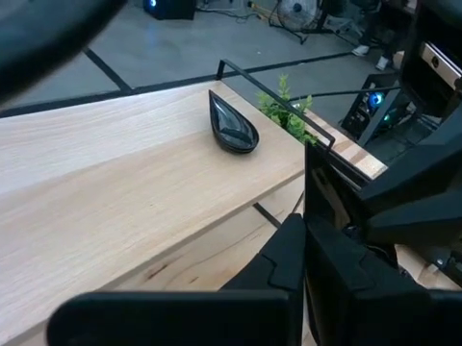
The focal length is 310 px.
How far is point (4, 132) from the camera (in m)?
0.267
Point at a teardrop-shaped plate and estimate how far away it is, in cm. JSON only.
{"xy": [237, 135], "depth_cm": 34.6}
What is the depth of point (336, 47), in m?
4.676
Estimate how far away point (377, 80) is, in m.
2.580
